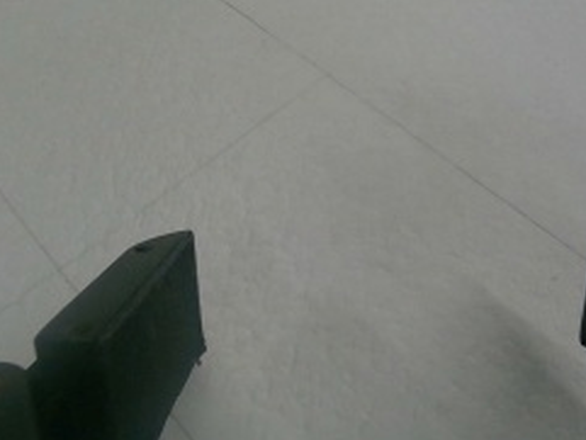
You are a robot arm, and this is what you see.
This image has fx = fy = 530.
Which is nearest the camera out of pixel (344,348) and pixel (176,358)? Pixel (176,358) is closer.
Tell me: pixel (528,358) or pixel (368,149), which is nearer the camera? That would be pixel (528,358).
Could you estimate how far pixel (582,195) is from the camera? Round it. Depth: 14 cm.
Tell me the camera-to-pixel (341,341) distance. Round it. It's about 12 cm away.
